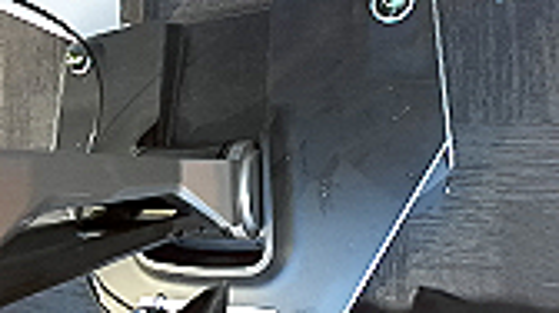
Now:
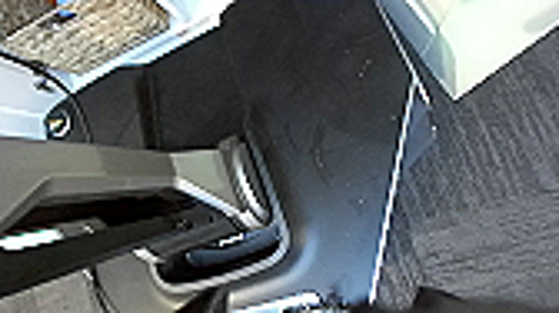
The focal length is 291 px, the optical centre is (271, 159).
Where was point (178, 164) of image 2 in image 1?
[185, 172]
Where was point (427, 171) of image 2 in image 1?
[425, 214]
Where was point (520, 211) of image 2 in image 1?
[498, 281]
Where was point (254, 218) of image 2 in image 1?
[244, 231]
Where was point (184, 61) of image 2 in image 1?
[221, 35]
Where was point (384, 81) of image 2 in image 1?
[416, 133]
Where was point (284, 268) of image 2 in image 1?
[259, 279]
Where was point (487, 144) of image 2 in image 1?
[492, 209]
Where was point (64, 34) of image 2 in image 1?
out of view
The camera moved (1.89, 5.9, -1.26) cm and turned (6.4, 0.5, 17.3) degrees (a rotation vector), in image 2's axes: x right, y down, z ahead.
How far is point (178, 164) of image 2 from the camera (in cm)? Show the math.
In image 1: (185, 172)
Lens distortion: small
With the camera's turn undone = (185, 172) rotated by (-6.4, -0.5, -17.3) degrees = (194, 230)
Parallax in y = 230 - 164 = 66 px
Pixels from centre = 230 - 159 = 71 px
Depth = (focal length * move down - pixels from centre * move ahead) / parallax = (291 * 5.9 - 71 * (-1.26)) / 66 = (1716.9 - (-89.46)) / 66 = 1806.36 / 66 = 27.4 cm
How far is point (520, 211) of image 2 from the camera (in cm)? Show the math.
In image 1: (498, 281)
Lens distortion: small
With the camera's turn undone = (498, 281) rotated by (-6.4, -0.5, -17.3) degrees = (535, 242)
Parallax in y = 242 - 211 = 31 px
Pixels from centre = 242 - 159 = 83 px
Depth = (focal length * move down - pixels from centre * move ahead) / parallax = (291 * 5.9 - 83 * (-1.26)) / 31 = (1716.9 - (-104.58)) / 31 = 1821.48 / 31 = 58.8 cm
